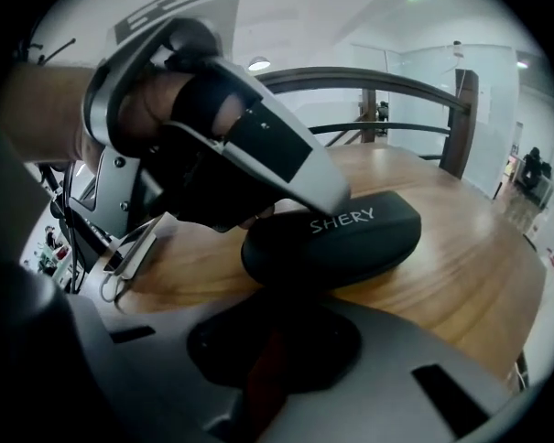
Operator: Tell me the distance from the viewpoint to the surface at (339,190).
A. 3.3in
B. 6.6in
Robot: A. 3.3in
Operator: Tell me the distance from the viewpoint to the surface at (368,135).
A. 65.6in
B. 104.4in
Robot: A. 65.6in
Operator: Tell me the distance from the viewpoint to the surface at (224,249).
A. 10.6in
B. 17.4in
C. 6.5in
Robot: C. 6.5in
Operator: Tell me the distance from the viewpoint to the surface at (201,285).
A. 0.5in
B. 1.1in
C. 2.4in
D. 5.1in
Robot: D. 5.1in
Operator: Tell me the distance from the viewpoint to the surface at (322,252).
A. 3.1in
B. 1.5in
Robot: A. 3.1in
